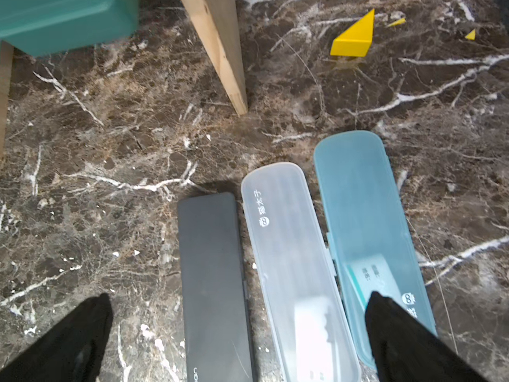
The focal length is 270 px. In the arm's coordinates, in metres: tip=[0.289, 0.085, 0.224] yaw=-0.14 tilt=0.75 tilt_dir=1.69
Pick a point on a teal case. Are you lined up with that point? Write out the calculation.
Teal case: pixel (370, 245)
Where the gripper would land if lowered vertically: (279, 257)
Offset right in the picture ≈ 0.093 m
Offset up in the picture ≈ 0.013 m
Picture right, in the arm's axes = (cos(yaw), sin(yaw)) = (cos(-0.14), sin(-0.14)) = (0.990, -0.140)
Picture up, in the arm's axes = (-sin(yaw), cos(yaw)) = (0.140, 0.990)
Move = offset right · picture right + offset up · picture up = 0.093 · (0.990, -0.140) + 0.013 · (0.140, 0.990) = (0.094, 0.000) m
New position = tip + move = (0.289, 0.085) + (0.094, 0.000) = (0.383, 0.085) m
Length of the move = √(0.094² + 0.000²) = 0.094 m
Lined up (within 0.02 m)? 0.094 ≥ 0.02, so no
